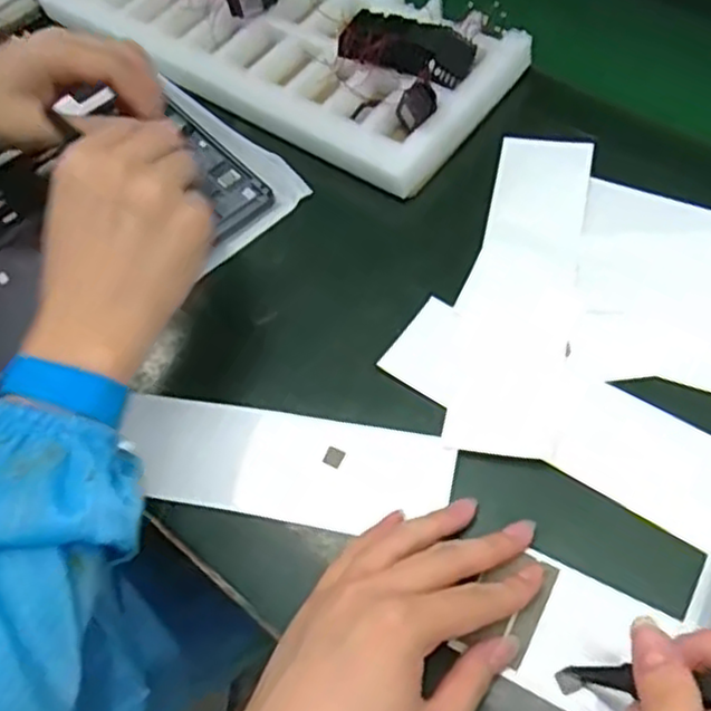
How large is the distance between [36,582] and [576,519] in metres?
0.242

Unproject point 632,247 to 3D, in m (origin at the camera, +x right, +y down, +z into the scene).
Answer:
(0.165, -0.064, 0.454)

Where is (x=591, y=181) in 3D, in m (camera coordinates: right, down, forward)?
(0.147, -0.109, 0.476)

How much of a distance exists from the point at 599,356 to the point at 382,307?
124mm

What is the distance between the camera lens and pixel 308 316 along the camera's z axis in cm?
45.1

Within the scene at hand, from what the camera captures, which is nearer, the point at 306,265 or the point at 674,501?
the point at 674,501

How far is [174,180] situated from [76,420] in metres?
0.124

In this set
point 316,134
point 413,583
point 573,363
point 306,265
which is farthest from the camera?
point 316,134

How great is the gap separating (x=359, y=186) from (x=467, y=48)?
0.122 m

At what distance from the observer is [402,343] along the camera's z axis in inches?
17.27

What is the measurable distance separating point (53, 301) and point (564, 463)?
258 millimetres

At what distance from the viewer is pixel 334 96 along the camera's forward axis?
52.5 centimetres

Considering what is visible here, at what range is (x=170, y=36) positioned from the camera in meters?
0.575

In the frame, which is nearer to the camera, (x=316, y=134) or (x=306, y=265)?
(x=306, y=265)

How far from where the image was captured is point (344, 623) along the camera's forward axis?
0.324 m

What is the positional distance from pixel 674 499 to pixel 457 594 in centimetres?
12.5

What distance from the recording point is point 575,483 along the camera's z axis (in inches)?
15.32

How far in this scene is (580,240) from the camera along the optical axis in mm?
462

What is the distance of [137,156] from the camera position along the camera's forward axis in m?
0.378

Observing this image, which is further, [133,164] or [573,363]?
[573,363]

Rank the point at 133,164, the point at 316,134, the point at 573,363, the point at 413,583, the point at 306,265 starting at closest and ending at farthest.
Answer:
the point at 413,583
the point at 133,164
the point at 573,363
the point at 306,265
the point at 316,134

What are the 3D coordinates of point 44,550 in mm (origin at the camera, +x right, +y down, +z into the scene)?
(-125, 78, 326)

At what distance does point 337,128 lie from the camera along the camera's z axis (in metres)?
0.518
